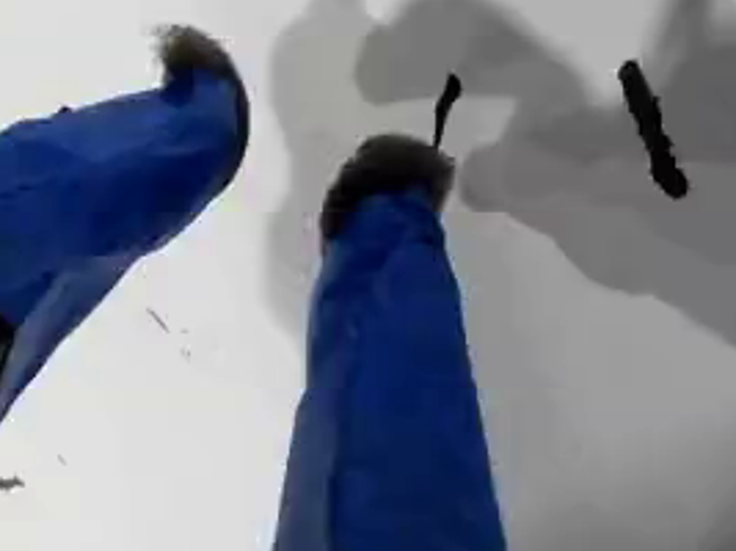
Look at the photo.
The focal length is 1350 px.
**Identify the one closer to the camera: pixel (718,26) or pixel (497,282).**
Pixel (718,26).

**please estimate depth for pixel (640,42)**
Approx. 158mm.

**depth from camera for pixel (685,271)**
Approx. 162mm.

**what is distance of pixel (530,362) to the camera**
Approx. 177mm.

